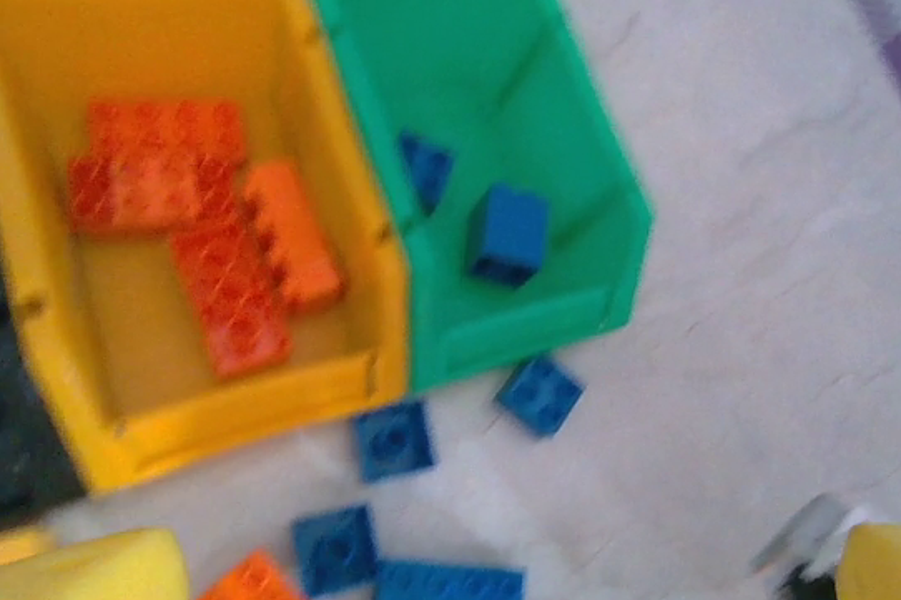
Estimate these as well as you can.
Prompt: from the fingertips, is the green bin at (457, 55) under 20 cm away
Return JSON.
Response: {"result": false}

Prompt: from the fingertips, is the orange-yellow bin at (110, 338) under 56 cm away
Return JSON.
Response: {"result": true}

